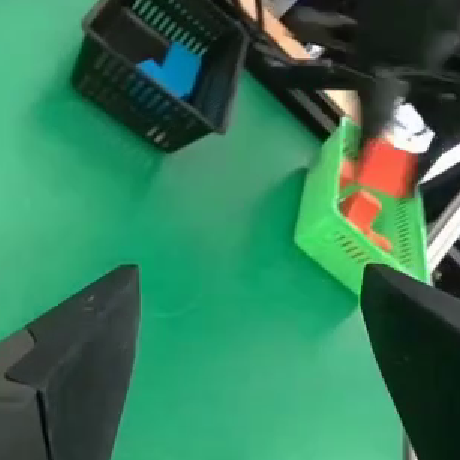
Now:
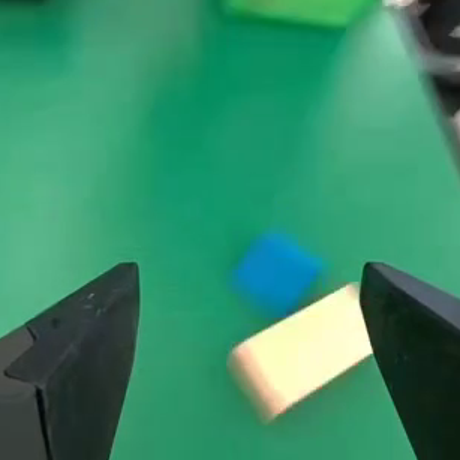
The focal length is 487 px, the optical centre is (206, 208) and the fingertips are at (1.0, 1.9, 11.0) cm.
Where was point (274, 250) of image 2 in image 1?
out of view
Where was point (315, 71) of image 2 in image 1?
[332, 324]
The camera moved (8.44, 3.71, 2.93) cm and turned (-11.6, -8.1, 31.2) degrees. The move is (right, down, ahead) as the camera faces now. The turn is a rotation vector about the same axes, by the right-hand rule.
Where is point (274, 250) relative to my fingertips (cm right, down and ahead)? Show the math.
Same point in image 1: out of view, so can't triangulate
Depth by eye ≈ 22.7 cm
Right of the camera = (x - centre x) · depth / focal length = (274 - 206) · 22.7 / 487 = 3.2 cm
Down from the camera = (y - centre y) · depth / focal length = (250 - 208) · 22.7 / 487 = 2.0 cm
From the fingertips = (right, down, depth) - fingertips = (3.2, 2.0, 22.7) - (1.0, 1.9, 11.0) = (2.2, 0.1, 11.7) cm
Would the fingertips close on that exact spot? no
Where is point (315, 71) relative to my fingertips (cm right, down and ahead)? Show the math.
Same point in image 1: (332, 324)
Lens distortion: small
Without the rotation = (332, 324) rotated by (11.6, 8.1, -31.2) degrees = (421, 128)
Disparity in x = 421 - 315 = 106 px
Pixels from centre = 421 - 206 = 215 px
Depth = (focal length · move right - pixels from centre · move ahead) / disparity = (487 · 8.44 - 215 · 2.93) / 106 = (4110.28 - 629.95) / 106 = 3480.33 / 106 = 32.8 cm
Right of the camera = (x - centre x) · depth / focal length = (315 - 206) · 32.8 / 487 = 7.3 cm
Down from the camera = (y - centre y) · depth / focal length = (71 - 208) · 32.8 / 487 = -9.2 cm
From the fingertips = (right, down, depth) - fingertips = (7.3, -9.2, 32.8) - (1.0, 1.9, 11.0) = (6.3, -11.1, 21.8) cm
Would the fingertips close on that exact spot? no
